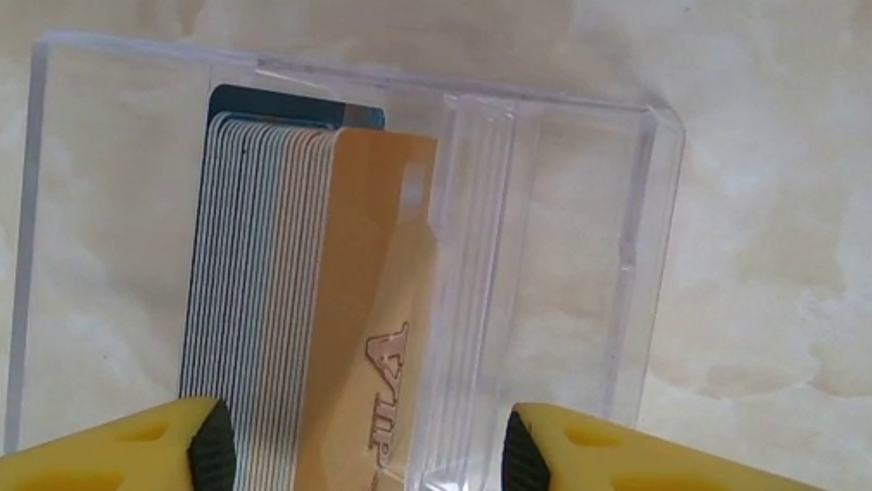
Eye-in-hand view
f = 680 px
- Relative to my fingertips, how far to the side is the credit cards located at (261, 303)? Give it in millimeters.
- Left 14mm.
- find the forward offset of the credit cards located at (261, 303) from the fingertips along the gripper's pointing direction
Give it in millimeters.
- 6mm.
